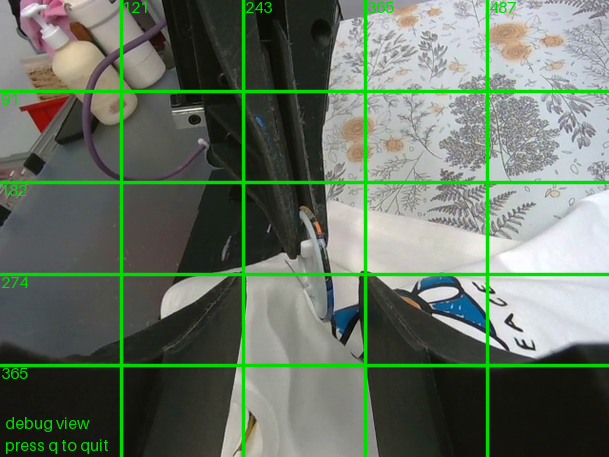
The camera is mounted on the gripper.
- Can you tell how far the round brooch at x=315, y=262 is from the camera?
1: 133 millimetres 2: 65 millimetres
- 1: 133 millimetres
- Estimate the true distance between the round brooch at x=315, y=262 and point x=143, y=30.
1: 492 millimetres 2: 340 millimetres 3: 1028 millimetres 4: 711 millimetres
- 4: 711 millimetres
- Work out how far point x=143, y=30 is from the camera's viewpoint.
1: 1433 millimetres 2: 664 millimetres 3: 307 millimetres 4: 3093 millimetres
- 2: 664 millimetres
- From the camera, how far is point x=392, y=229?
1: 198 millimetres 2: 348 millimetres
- 2: 348 millimetres
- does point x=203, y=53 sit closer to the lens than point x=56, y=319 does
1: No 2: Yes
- 2: Yes
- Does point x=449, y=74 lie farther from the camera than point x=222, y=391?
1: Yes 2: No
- 1: Yes
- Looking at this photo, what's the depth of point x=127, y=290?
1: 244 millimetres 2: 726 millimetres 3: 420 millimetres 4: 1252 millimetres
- 3: 420 millimetres
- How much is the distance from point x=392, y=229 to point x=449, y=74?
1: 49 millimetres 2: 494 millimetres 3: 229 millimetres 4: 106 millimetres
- 3: 229 millimetres
